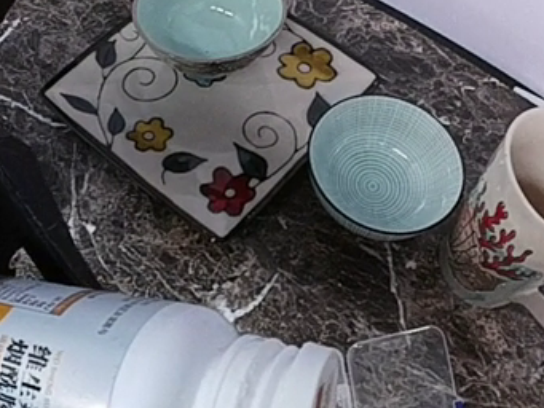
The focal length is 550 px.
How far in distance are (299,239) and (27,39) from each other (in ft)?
1.046

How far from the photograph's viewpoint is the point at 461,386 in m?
0.356

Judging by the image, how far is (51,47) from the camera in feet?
1.527

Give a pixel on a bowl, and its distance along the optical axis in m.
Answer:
(209, 13), 0.436 m

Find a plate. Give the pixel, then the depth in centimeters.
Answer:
[217,144], 41.8 centimeters

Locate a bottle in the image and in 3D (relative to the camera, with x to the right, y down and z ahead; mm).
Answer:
(122, 399), at (-27, 35, 92)

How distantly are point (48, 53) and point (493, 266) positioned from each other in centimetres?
41.1

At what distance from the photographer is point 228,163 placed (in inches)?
16.19

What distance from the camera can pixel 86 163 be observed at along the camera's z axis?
1.350 feet

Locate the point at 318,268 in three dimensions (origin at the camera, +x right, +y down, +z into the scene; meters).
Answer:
(0.033, 0.046, 0.388)

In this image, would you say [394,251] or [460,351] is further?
[394,251]

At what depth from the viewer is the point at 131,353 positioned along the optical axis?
9.7cm

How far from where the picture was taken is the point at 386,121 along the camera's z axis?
39.9 centimetres

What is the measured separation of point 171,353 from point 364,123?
325mm

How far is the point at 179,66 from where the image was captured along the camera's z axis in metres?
0.395

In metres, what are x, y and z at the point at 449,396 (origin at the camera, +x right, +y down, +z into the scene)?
(0.124, 0.133, 0.351)

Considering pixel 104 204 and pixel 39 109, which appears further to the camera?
pixel 39 109

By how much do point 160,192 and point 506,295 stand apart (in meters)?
0.253

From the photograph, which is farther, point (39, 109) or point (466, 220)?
point (39, 109)

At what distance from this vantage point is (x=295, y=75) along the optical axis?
1.498 ft
